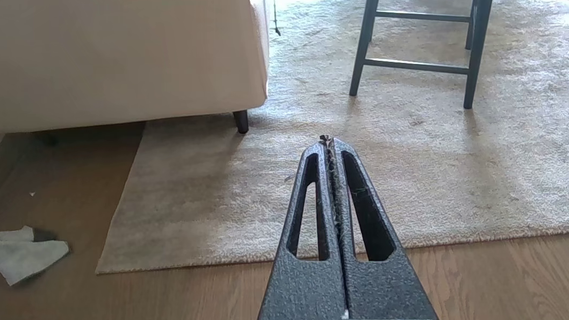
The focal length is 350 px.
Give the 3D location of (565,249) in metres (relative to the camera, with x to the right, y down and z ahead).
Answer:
(0.639, 0.203, 0.748)

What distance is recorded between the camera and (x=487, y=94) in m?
1.112

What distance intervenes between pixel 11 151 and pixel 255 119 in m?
0.772

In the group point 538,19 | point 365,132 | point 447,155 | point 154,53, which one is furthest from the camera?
point 538,19

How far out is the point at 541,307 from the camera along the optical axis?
674 mm

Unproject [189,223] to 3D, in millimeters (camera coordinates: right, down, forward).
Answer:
(-244, 165, 902)

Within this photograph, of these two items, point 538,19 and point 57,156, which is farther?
point 538,19

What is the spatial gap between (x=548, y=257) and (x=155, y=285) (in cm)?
90.0

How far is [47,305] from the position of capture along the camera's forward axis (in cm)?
81.0

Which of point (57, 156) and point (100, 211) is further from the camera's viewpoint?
point (57, 156)

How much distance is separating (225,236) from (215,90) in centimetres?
37.8

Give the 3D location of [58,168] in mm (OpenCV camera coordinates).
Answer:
(-704, 27, 1106)

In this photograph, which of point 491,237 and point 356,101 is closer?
point 491,237

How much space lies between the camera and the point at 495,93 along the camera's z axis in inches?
43.76

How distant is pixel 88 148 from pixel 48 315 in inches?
21.16

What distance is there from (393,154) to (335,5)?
0.961m

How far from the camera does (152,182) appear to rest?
1.011m

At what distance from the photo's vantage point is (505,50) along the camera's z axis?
1.259 metres

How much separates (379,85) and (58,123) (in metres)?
0.991

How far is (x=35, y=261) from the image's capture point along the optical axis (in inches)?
34.09

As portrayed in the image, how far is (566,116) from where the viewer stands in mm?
1009

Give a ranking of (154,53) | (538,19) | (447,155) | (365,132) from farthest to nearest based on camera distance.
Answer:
(538,19), (365,132), (447,155), (154,53)

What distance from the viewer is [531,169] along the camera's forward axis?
0.895 metres
